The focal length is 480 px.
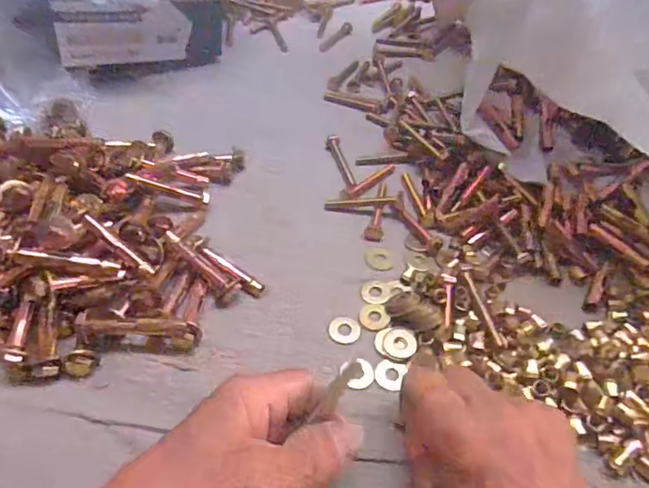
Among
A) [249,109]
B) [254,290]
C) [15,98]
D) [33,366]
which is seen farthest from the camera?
[249,109]

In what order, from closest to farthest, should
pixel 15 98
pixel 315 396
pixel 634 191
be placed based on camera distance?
1. pixel 315 396
2. pixel 634 191
3. pixel 15 98

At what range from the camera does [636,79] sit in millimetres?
401

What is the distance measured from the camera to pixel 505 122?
41.7cm

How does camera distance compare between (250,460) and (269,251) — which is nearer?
(250,460)

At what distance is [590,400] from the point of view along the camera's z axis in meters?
0.276

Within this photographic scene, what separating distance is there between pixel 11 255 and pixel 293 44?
0.405m

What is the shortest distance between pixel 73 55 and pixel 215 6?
0.148m

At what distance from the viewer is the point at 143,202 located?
13.93 inches

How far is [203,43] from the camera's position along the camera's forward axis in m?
0.508

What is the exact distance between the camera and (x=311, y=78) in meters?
0.529

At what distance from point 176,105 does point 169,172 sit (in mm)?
131

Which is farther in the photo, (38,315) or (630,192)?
(630,192)

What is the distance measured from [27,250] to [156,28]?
288 mm

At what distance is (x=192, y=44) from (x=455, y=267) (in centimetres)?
36.0

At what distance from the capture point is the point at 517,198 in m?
0.370

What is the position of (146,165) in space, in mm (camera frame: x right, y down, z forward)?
(-140, -62, 379)

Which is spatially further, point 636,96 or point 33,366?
point 636,96

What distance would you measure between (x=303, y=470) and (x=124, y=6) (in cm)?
43.2

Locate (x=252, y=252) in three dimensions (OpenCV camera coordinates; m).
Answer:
(-0.056, 0.007, 0.373)

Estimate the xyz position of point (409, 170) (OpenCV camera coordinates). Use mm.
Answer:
(75, -64, 424)

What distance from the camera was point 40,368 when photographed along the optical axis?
27.4cm

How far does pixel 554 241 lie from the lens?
0.359 m
